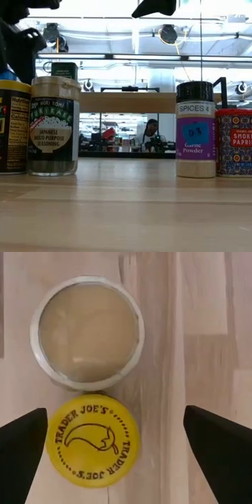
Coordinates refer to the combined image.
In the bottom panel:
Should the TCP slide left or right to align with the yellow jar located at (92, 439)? left
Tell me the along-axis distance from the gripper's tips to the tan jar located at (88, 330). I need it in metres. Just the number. 0.020
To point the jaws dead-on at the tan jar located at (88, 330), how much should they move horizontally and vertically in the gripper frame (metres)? left 0.014; up 0.040
